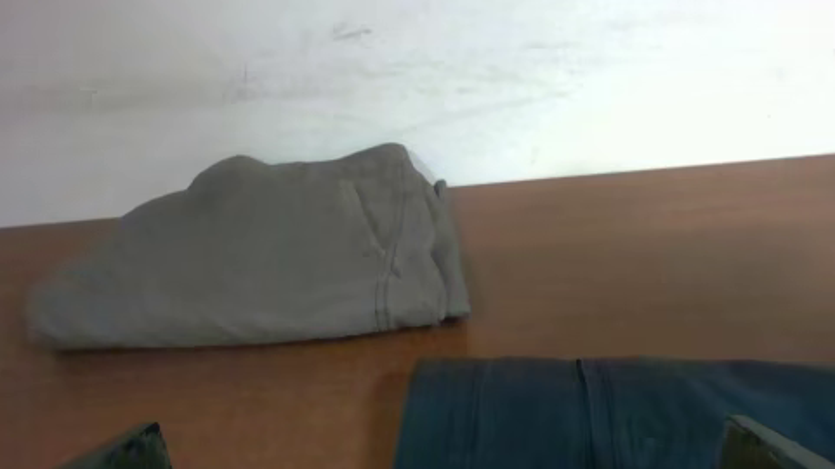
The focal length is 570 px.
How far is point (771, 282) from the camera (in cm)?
43.9
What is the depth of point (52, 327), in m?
0.39
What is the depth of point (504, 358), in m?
0.37
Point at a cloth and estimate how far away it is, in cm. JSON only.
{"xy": [295, 251], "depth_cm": 46.1}
